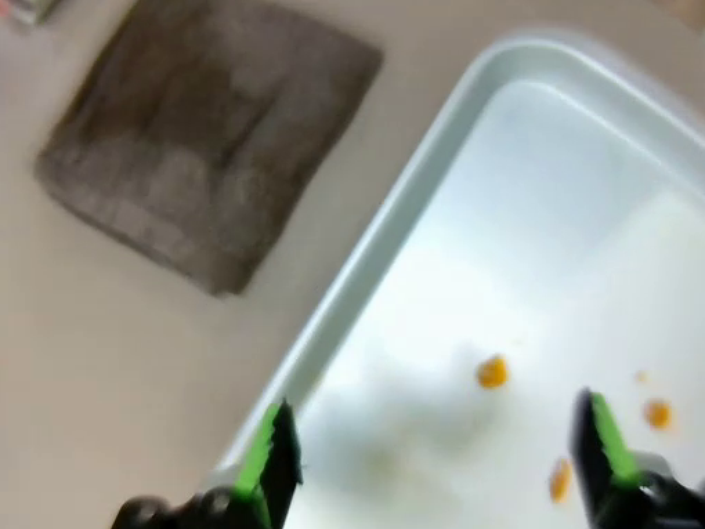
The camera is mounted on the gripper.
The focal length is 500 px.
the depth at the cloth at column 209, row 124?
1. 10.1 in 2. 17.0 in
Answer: 1
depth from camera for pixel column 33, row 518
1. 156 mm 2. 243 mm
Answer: 2
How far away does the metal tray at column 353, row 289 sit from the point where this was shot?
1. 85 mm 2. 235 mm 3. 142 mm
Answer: 2
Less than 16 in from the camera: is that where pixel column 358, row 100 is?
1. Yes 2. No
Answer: 1
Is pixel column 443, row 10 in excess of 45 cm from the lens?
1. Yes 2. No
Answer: 2
